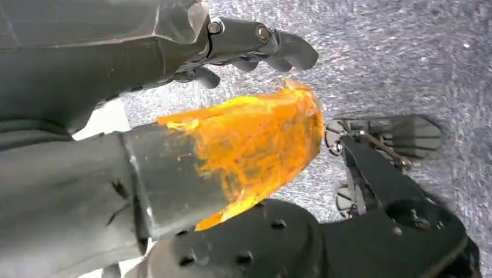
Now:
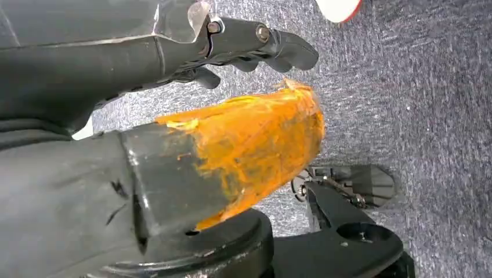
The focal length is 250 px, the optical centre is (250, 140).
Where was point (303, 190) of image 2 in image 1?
[338, 146]
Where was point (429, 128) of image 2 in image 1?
[491, 68]
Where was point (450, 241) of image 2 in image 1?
out of view
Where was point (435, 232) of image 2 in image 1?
[486, 182]
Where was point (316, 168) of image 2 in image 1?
[351, 122]
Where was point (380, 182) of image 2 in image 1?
[425, 133]
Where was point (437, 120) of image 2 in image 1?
out of view
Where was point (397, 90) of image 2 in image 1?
[453, 23]
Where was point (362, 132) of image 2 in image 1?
[405, 78]
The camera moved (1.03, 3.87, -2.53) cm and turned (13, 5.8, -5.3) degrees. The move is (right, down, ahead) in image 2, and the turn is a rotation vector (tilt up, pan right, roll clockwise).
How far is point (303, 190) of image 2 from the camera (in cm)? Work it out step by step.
Same point in image 1: (338, 146)
Lens distortion: small
With the camera's turn undone = (338, 146) rotated by (-13, -5.8, 5.3) degrees = (309, 210)
Shift in y = 210 − 190 = 20 px
Pixels from centre = 210 − 140 = 70 px
Depth = (focal length × move down − pixels from centre × move ahead) ÷ shift = (250 × 3.87 − 70 × (-2.53)) ÷ 20 = (967.5 − (-177.1)) ÷ 20 = 1144.6 ÷ 20 = 57.2 cm
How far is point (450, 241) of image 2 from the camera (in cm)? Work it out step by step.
Same point in image 1: out of view, so can't triangulate
Depth ≈ 48.4 cm
